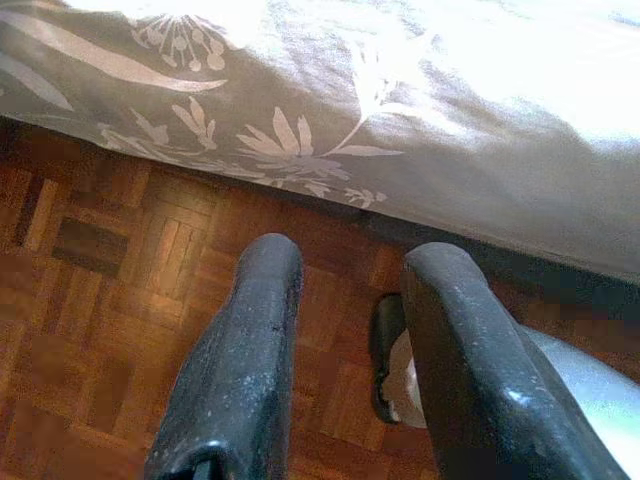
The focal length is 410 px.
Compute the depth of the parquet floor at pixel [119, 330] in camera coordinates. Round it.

70 centimeters

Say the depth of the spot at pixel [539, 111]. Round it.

21 centimeters

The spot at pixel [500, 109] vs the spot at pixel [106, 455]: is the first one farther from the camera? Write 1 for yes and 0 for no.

0

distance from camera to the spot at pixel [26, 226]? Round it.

71 centimeters

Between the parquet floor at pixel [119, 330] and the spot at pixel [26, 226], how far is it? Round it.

25 centimeters

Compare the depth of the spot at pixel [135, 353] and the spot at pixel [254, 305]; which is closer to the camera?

The spot at pixel [254, 305]

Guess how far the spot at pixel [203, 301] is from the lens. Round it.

69 centimeters

